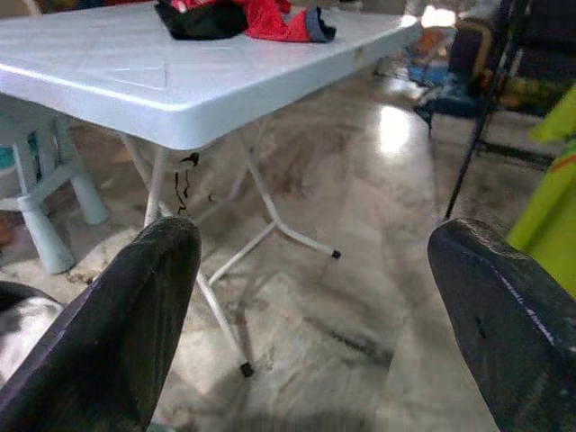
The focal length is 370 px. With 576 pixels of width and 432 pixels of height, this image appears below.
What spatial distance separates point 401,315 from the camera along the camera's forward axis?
3.350 feet

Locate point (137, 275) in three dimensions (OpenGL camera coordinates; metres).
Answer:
(-0.028, -0.011, -0.067)

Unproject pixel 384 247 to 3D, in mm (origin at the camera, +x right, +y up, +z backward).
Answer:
(319, -112, -1231)

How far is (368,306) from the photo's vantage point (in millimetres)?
1043

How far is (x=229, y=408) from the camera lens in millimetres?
829

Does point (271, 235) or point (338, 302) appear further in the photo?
point (271, 235)

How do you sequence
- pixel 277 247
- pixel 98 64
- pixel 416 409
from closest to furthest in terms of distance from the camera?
pixel 98 64 → pixel 416 409 → pixel 277 247

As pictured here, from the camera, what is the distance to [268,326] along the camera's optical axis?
0.985m

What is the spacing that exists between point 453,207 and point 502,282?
1.459 metres

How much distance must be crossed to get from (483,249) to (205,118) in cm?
32.4

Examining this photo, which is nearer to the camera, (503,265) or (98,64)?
(503,265)

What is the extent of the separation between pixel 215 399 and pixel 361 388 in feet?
1.125

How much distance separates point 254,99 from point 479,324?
36.9 cm

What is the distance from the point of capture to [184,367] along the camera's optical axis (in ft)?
2.941

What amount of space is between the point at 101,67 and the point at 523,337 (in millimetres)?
535

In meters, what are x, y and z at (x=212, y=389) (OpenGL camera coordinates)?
(-0.181, -0.411, -0.858)

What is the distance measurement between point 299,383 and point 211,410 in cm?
20.8

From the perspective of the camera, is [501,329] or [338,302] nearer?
[501,329]

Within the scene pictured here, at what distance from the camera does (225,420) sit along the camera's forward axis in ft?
2.657

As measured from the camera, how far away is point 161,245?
7.7 centimetres

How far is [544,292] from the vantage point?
0.206ft

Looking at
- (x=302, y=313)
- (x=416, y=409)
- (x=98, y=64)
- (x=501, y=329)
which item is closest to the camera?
(x=501, y=329)

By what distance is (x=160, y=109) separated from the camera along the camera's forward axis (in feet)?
1.121
